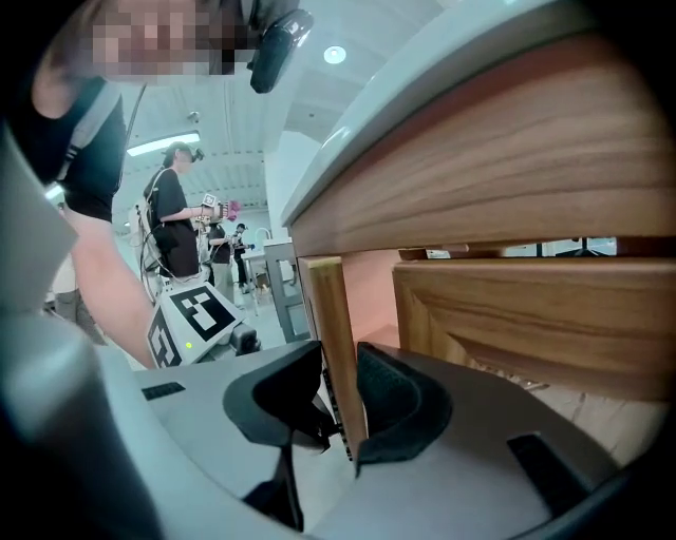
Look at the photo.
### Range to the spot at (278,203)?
2.75 meters

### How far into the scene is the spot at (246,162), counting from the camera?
2.68 meters

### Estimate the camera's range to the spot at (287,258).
0.89 meters

